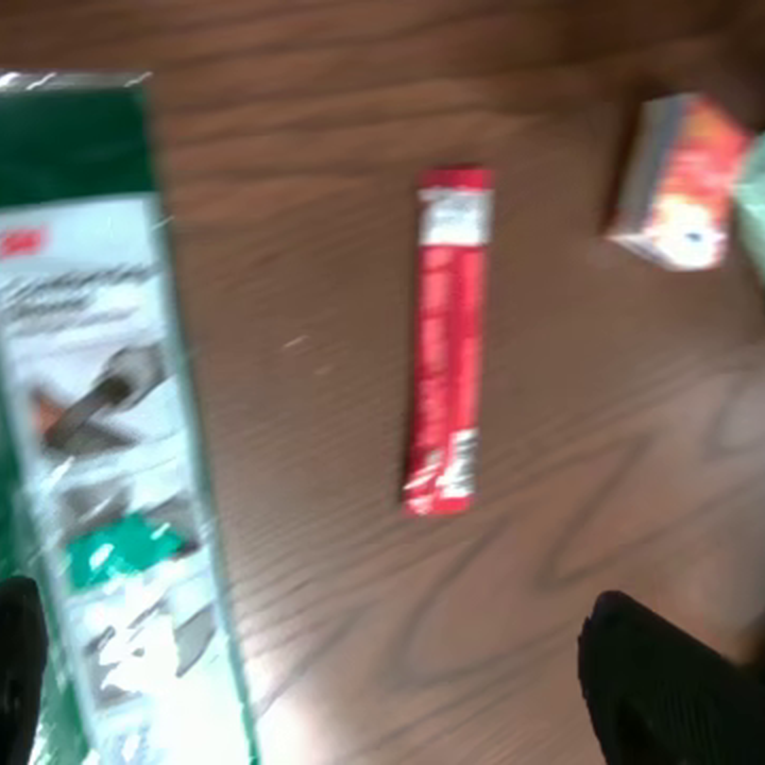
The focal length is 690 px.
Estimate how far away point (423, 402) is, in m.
0.318
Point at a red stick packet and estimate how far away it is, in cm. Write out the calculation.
Position in the image: (455, 188)
Opposite edges: (438, 514), (457, 168)
Apparent size = √((457 − 438)² + (514 − 168)²) = 347 px
Actual size ≈ 16.0 cm
Distance from the camera = focal length × actual size ÷ apparent size = 690 × 16.0 ÷ 347 = 31.8 cm
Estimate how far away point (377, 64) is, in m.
0.289
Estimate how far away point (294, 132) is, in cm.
27.7
